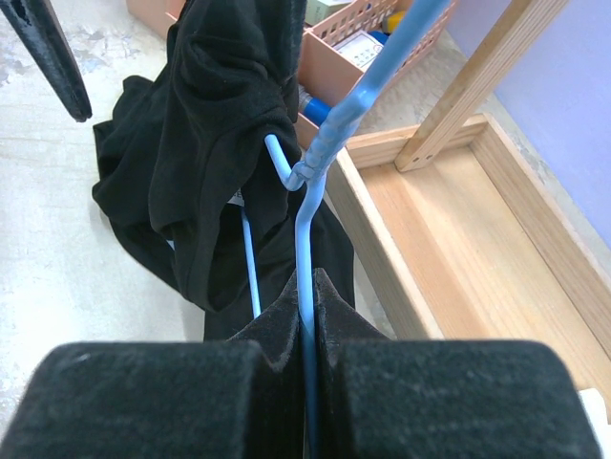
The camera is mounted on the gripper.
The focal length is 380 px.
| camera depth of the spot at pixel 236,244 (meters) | 0.225 |
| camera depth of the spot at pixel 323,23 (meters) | 0.430 |
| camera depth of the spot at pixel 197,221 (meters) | 0.197 |
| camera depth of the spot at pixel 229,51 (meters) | 0.154 |
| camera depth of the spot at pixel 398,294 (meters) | 0.349 |
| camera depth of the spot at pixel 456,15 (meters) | 0.615 |
